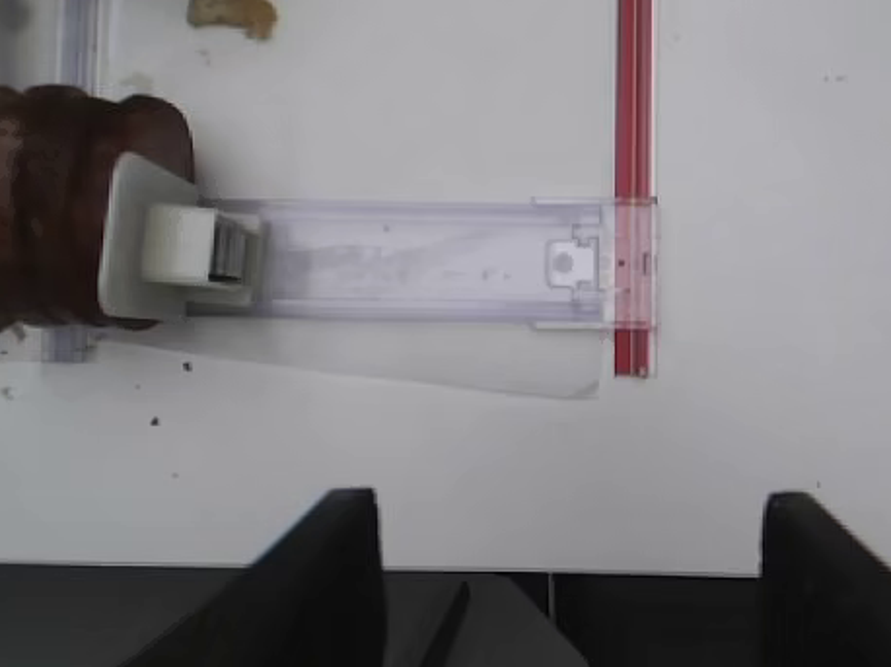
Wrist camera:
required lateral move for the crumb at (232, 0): left
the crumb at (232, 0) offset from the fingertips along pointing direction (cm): 19.7
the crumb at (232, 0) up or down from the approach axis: up
